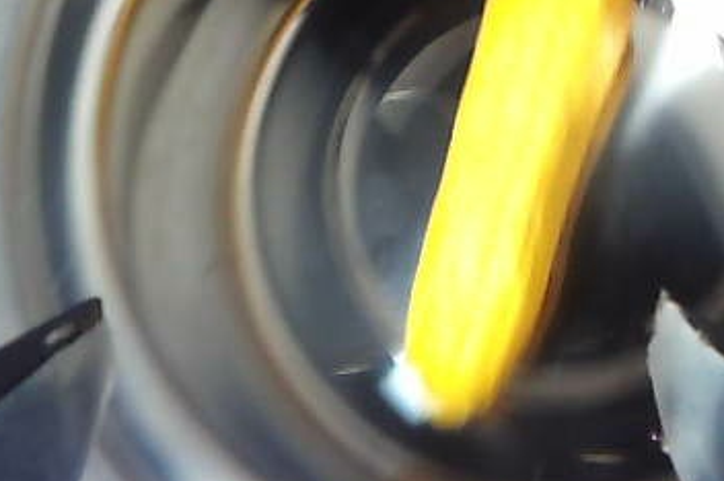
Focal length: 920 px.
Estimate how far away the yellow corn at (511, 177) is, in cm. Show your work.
Real size ≈ 3.8 cm
Endpoints: (445, 160), (582, 196)
Size in the image = √((582 - 445)² + (196 - 160)²) = 142 px
Distance = focal length · real size / size in the image = 920 · 3.8 / 142 = 24.6 cm
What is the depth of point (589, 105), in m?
0.247
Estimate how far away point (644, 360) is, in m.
0.273
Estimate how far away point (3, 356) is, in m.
0.108
